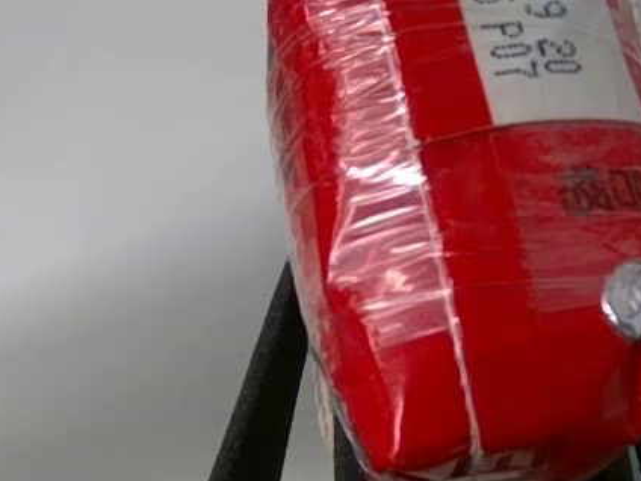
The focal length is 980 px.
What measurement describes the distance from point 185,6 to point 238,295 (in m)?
0.120

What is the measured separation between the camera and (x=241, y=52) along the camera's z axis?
0.995ft

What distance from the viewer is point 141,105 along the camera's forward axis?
0.295m

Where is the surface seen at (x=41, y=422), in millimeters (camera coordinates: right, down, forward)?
(-65, 43, 231)

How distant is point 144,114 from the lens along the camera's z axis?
29.2cm

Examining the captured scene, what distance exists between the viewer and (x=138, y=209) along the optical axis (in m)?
0.269

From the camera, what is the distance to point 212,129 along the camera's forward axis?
0.284m

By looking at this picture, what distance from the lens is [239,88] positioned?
0.962 feet

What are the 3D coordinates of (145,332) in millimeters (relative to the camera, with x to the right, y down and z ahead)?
(-43, 23, 242)

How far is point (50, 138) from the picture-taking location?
11.51 inches

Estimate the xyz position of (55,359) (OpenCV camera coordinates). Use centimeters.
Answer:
(-6.5, 2.9, 24.1)

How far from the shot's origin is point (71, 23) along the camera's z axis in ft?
1.068

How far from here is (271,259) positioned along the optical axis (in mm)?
250

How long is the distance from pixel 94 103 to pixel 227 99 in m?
0.041
